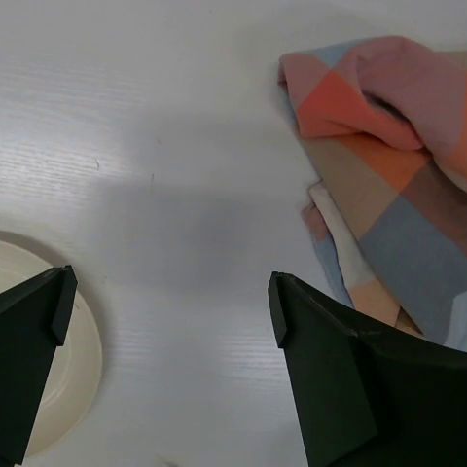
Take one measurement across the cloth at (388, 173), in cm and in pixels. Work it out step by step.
Physical size: about 20.2 cm
Opposite edges: (388, 37), (388, 292)
Apparent size = 292 - 37 = 255 px
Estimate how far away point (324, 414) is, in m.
0.098
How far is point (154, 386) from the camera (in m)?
0.342
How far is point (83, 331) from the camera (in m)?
0.324
